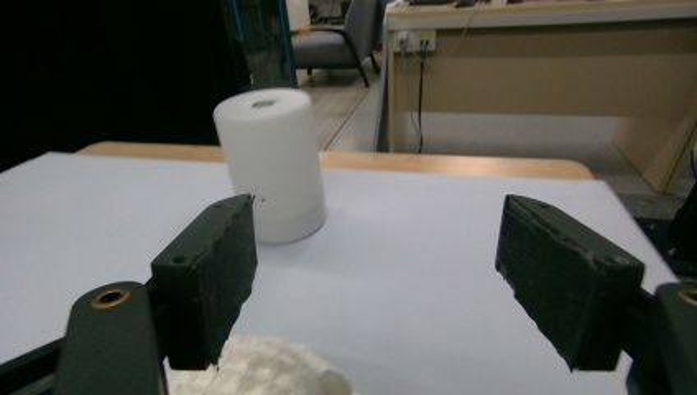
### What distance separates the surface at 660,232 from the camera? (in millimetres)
Close to 1250 millimetres.

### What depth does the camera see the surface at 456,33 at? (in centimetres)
Approximately 140.4 centimetres.

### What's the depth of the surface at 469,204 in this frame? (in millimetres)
Roughly 359 millimetres.

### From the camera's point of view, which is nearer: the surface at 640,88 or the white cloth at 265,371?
That's the white cloth at 265,371.

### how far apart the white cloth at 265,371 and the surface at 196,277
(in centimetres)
~12.6 centimetres

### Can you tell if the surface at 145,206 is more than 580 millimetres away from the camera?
no

